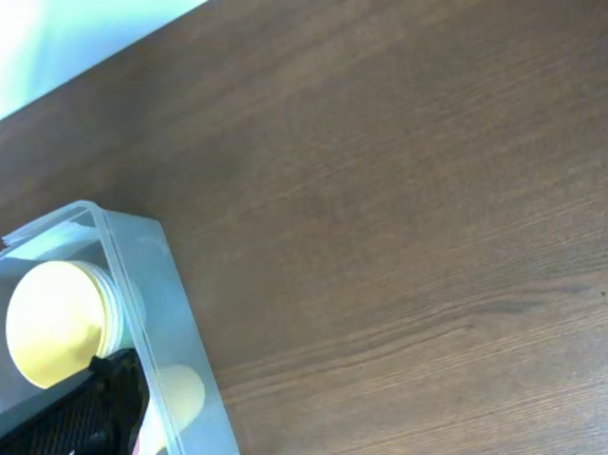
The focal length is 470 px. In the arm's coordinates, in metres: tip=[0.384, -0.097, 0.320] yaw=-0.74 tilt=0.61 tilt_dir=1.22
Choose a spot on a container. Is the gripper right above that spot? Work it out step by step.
Container: at (148, 277)
Spot straight below the gripper: (467, 288)
Gap right in the image ≈ -0.292 m
Gap up in the image ≈ 0.007 m
Image right, in the arm's axes = (cos(yaw), sin(yaw)) = (cos(-0.74), sin(-0.74)) = (0.738, -0.674)
Image up, in the arm's axes = (-sin(yaw), cos(yaw)) = (0.674, 0.738)
Move = gap right * image right + gap up * image up = -0.292 * (0.738, -0.674) + 0.007 * (0.674, 0.738) = (-0.211, 0.202) m
Goal = tip + move = (0.384, -0.097) + (-0.211, 0.202) = (0.173, 0.105) m
Length of the move = sqrt((-0.211)^2 + 0.202^2) = 0.292 m
Lined up (within 0.02 m)? 0.292 >= 0.02, so no
